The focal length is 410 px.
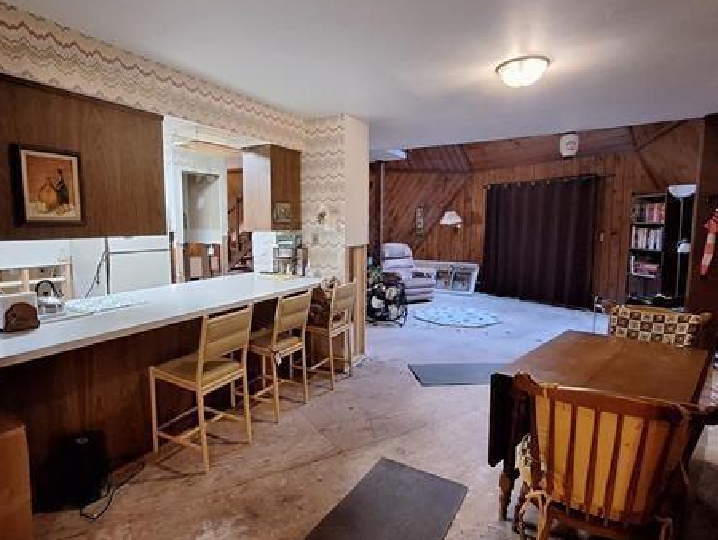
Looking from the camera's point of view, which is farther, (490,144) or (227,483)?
(490,144)

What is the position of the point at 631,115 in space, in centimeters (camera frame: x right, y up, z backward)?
(261, 151, -438)

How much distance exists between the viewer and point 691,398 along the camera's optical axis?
5.92 ft

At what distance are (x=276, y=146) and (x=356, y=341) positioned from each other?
215 centimetres

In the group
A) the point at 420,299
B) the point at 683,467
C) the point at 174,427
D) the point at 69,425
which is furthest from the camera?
the point at 420,299

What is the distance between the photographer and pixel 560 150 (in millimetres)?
6939

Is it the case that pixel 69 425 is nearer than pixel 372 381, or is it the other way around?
pixel 69 425

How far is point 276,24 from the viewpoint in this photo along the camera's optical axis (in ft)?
6.87

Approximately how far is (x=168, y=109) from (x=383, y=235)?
256 inches

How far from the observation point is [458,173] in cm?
857

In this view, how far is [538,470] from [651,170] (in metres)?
6.21

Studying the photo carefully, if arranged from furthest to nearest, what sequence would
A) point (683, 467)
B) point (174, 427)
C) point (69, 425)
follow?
point (174, 427) > point (69, 425) > point (683, 467)

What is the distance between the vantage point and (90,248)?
434cm

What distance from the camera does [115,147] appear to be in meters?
2.35

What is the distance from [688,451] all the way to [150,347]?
2674 millimetres

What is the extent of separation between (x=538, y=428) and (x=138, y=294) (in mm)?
2649

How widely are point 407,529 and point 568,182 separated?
6.68 m

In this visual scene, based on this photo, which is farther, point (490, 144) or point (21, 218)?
point (490, 144)

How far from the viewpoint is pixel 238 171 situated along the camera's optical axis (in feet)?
25.8

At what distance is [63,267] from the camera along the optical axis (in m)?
4.13

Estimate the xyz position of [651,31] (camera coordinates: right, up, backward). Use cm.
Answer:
(155, 129, -242)

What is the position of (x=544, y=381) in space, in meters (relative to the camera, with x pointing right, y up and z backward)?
(0.78, -0.48, -1.90)

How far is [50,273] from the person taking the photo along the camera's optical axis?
4.07 metres
